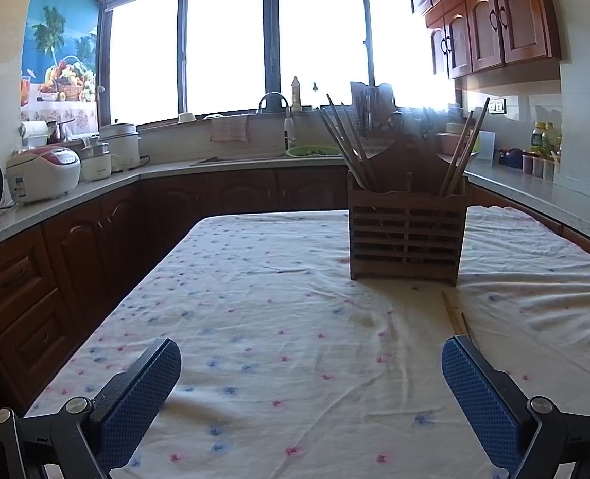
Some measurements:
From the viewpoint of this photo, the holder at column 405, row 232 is 14.3 in away.
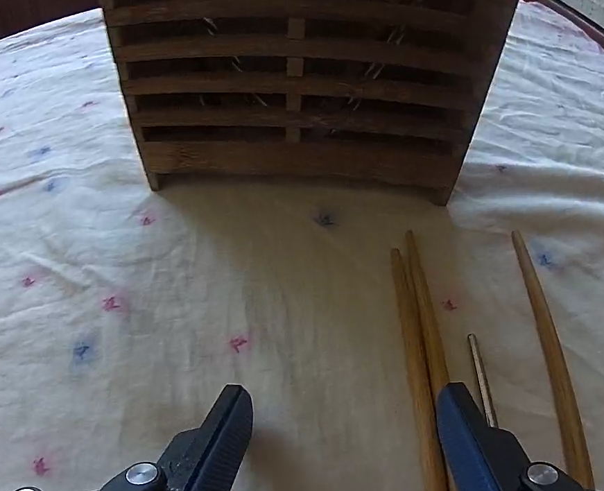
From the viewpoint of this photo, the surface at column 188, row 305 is 5.9 in away.
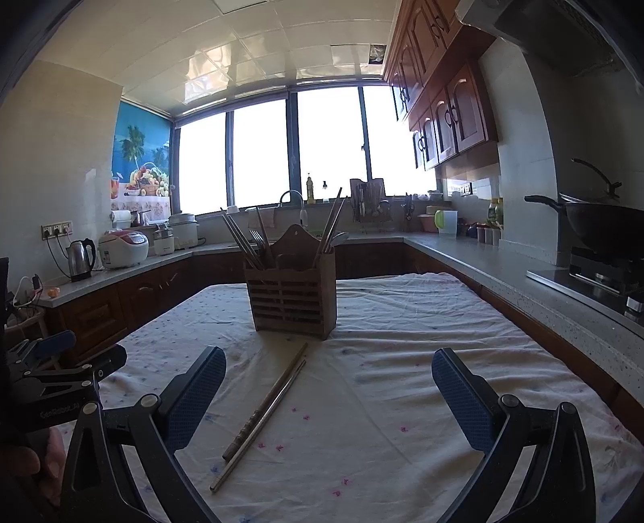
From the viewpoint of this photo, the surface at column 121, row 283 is 35.7 in away.
